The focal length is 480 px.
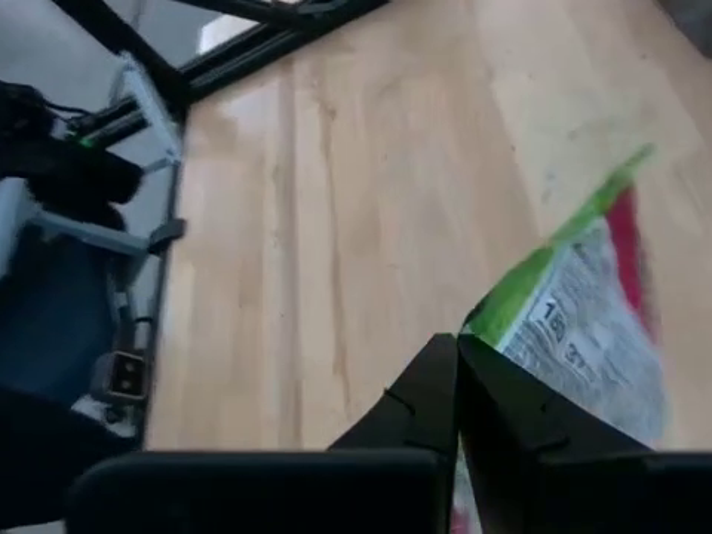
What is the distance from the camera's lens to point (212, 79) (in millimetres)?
719

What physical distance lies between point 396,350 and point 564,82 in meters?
0.295

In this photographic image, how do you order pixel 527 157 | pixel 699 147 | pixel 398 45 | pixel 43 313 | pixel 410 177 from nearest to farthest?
pixel 699 147, pixel 527 157, pixel 410 177, pixel 398 45, pixel 43 313

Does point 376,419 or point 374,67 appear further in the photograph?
point 374,67

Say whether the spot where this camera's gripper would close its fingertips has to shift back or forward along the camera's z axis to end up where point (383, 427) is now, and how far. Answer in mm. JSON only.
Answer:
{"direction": "back", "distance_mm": 44}

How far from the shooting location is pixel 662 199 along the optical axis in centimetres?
34.5

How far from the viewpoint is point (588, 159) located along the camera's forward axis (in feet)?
1.279

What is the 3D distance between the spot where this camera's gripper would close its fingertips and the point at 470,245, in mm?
315

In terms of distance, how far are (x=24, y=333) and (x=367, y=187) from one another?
1.092 meters

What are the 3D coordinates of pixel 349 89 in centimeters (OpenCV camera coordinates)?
(-0.7, -21.4, 58.6)

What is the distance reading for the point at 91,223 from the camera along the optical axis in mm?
1234

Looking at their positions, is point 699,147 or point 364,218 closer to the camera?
point 699,147

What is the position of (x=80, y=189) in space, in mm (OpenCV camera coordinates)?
(-655, -186, 1221)

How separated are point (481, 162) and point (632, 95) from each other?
0.462ft

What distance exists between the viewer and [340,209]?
0.505m

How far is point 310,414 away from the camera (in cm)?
41.8

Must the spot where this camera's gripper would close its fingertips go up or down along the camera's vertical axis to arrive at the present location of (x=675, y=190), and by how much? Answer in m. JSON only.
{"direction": "up", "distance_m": 0.078}

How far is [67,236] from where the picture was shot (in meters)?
1.270

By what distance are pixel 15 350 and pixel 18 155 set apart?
57.4cm

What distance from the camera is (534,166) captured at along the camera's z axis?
1.353 feet

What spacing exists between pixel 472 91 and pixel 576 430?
482 mm

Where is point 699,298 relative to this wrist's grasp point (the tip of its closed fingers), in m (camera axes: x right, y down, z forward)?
(0.212, 0.002, 0.197)

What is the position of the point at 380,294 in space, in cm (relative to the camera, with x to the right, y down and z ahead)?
(2.3, 2.5, 43.6)

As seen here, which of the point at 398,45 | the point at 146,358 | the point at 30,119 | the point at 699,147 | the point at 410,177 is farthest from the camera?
the point at 30,119

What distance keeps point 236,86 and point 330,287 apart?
40.0 cm

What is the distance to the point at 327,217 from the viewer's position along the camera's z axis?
0.511 metres

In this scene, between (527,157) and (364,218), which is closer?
(527,157)
